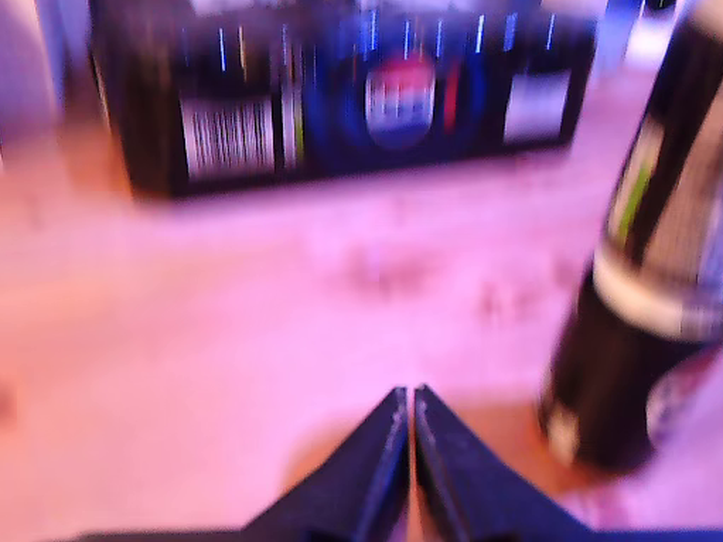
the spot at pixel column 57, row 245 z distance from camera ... 42.0 cm
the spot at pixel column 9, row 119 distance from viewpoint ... 54.7 cm
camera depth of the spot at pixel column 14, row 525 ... 27.1 cm
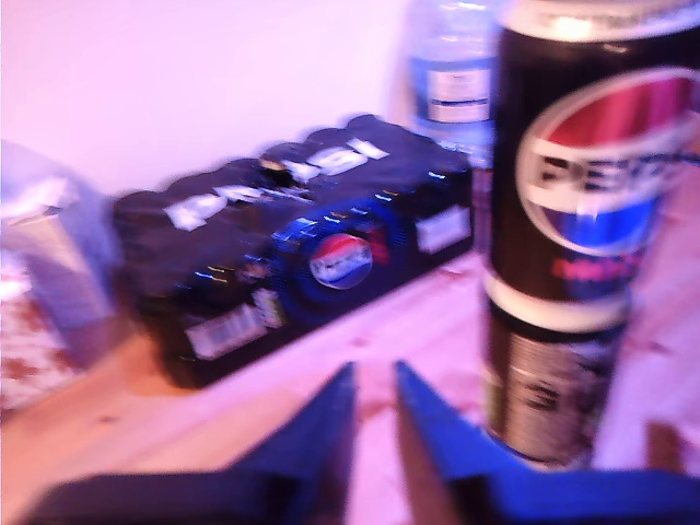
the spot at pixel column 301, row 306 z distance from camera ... 50.2 cm
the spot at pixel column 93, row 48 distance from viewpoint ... 55.0 cm
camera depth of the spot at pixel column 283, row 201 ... 52.4 cm
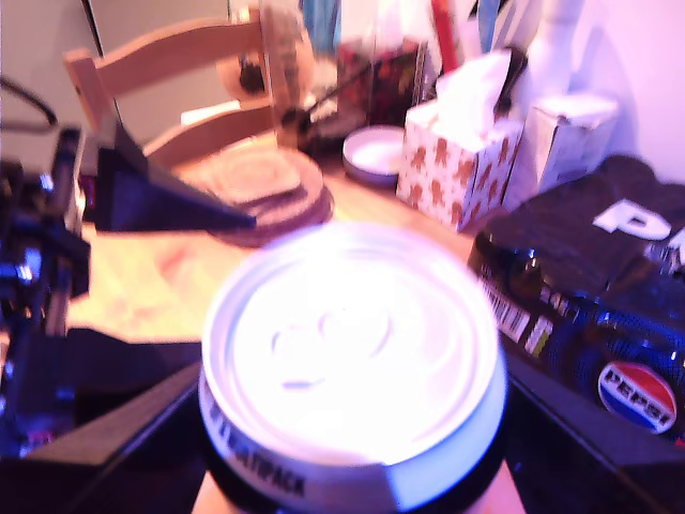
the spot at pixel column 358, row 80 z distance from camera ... 73.9 cm
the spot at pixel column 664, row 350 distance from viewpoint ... 36.1 cm
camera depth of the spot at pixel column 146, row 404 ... 9.7 cm
